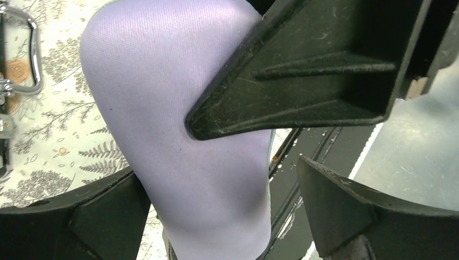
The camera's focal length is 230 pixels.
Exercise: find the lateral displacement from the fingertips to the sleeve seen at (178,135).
left: 0.019 m
